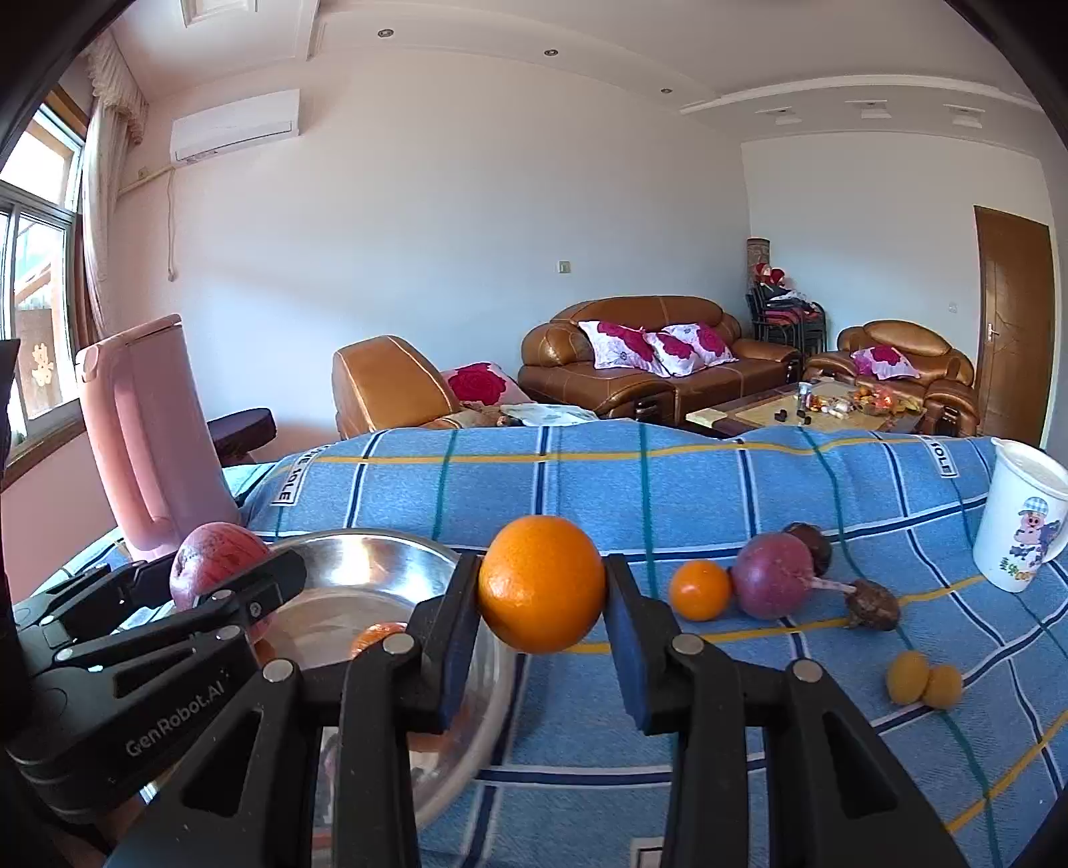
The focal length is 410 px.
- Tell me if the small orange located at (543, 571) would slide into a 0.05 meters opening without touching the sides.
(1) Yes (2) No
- (1)
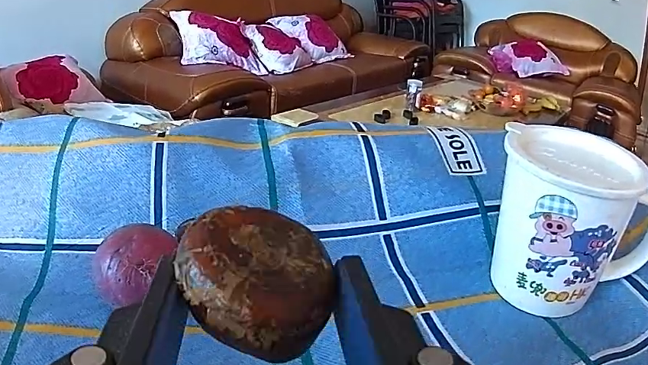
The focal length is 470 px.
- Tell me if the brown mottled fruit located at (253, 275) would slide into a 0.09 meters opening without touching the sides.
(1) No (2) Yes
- (2)
